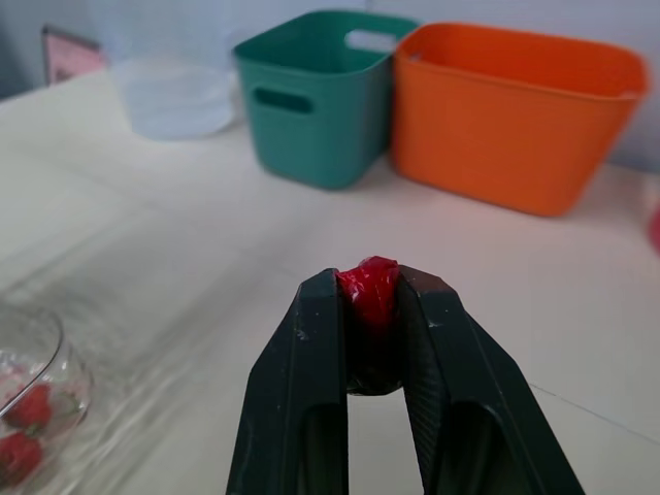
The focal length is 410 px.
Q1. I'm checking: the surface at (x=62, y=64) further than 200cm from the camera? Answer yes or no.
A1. No

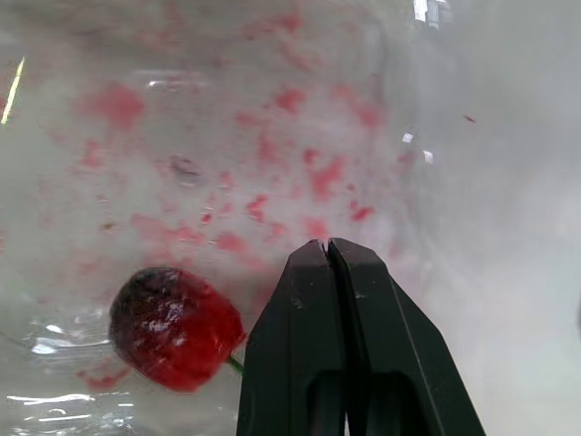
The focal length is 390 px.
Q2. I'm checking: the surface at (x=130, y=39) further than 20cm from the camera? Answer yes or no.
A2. No

